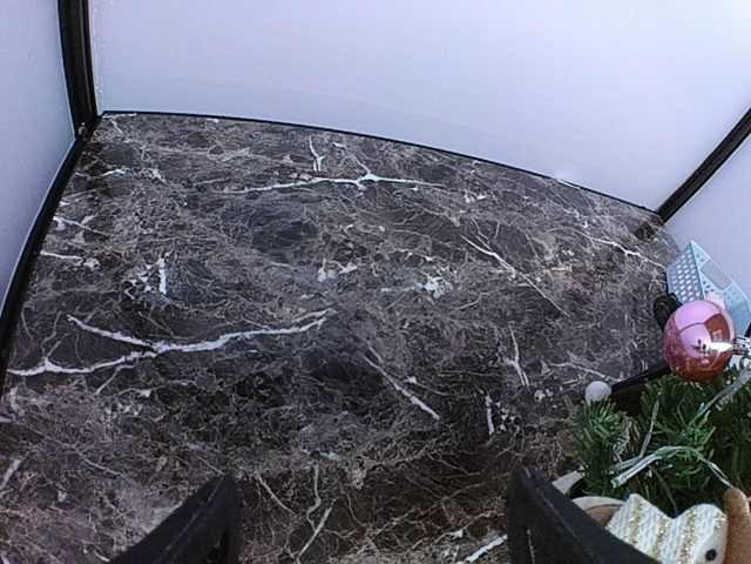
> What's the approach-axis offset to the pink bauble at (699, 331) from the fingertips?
~8.0 cm
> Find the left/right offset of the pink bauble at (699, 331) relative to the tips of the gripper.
18.0 cm to the right
